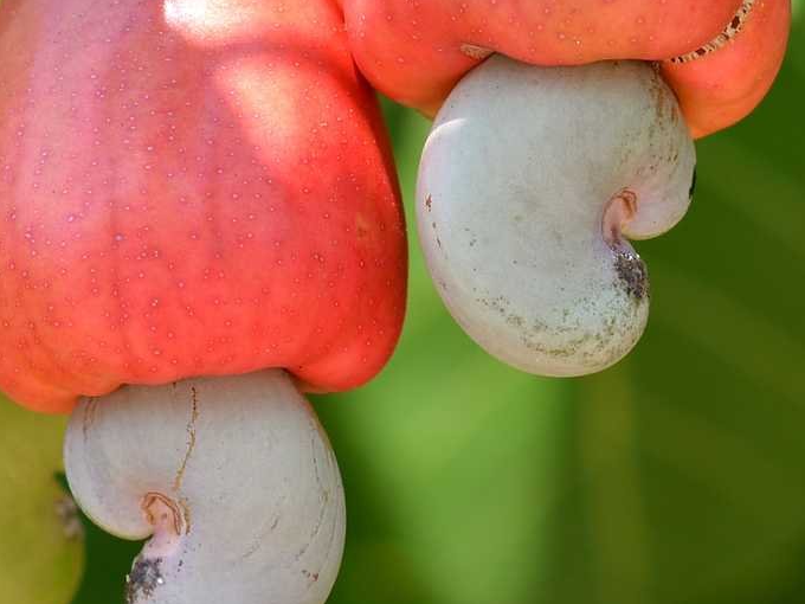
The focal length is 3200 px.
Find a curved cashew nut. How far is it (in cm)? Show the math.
Position in the image: (552, 207)
Opposite edges: (520, 367), (579, 66)
Span in the image = √((579 − 520)² + (367 − 66)²) = 307 px
Physical span ≈ 3.2 cm
Depth = focal length × physical span ÷ span in the image = 3200 × 3.2 ÷ 307 = 33.4 cm
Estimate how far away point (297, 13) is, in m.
0.343
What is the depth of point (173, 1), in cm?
33.9
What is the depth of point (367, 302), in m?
0.335
